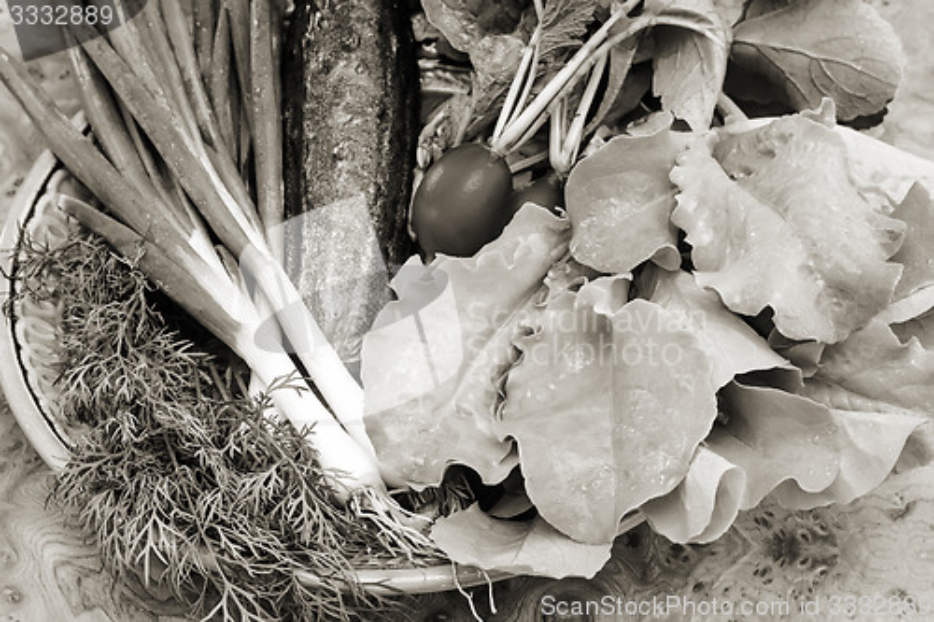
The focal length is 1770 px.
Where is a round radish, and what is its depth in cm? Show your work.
Location: (462, 200)
Edge pixels: (428, 256), (492, 152)
Size in pixels = sqrt((492 - 428)**2 + (256 - 152)**2) = 122 px
Physical size ~ 3.7 cm
Depth = focal length * physical size / size in pixels = 1770 * 3.7 / 122 = 53.7 cm
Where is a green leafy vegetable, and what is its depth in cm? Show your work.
Location: (452, 352)
Edge pixels: (396, 471), (527, 206)
Size in pixels = sqrt((527 - 396)**2 + (471 - 206)**2) = 296 px
Physical size ~ 8.3 cm
Depth = focal length * physical size / size in pixels = 1770 * 8.3 / 296 = 49.6 cm
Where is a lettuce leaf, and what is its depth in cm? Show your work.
Location: (778, 462)
Edge pixels: (643, 507), (919, 417)
Size in pixels = sqrt((919 - 643)**2 + (507 - 417)**2) = 290 px
Physical size ~ 7.9 cm
Depth = focal length * physical size / size in pixels = 1770 * 7.9 / 290 = 48.2 cm
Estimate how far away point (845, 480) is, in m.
0.480
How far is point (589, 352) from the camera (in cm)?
48.6
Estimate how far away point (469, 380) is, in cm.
49.4
